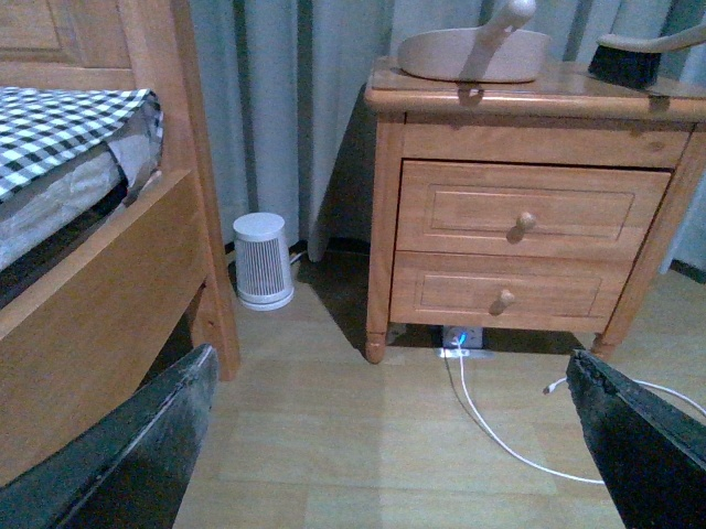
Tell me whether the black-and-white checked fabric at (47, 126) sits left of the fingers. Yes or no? yes
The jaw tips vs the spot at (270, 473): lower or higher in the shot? higher
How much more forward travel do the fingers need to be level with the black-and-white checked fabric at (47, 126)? roughly 319 mm
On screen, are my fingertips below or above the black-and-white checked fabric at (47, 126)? below
